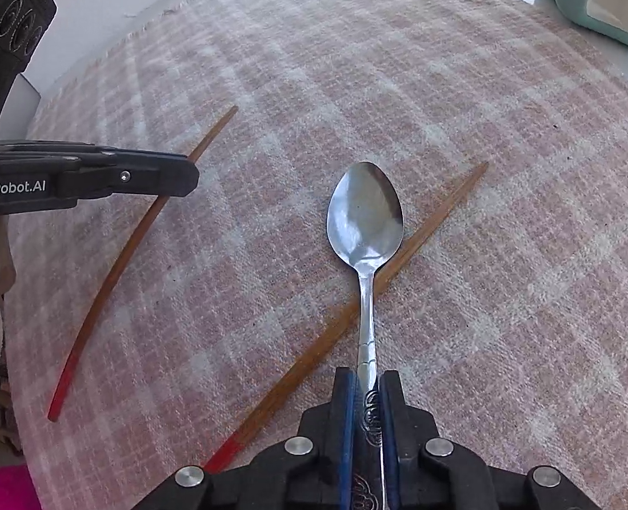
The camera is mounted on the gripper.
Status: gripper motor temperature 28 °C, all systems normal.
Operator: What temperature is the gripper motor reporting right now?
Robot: The gripper motor is reporting 28 °C.
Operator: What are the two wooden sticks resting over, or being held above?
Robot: A plaid cloth
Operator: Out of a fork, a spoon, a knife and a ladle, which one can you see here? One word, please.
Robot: Spoon
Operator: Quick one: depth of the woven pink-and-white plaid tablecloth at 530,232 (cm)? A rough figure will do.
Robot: 14 centimetres
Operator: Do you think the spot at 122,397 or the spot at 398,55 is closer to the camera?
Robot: the spot at 122,397
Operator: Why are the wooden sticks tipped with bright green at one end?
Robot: They're tipped with red, not green.
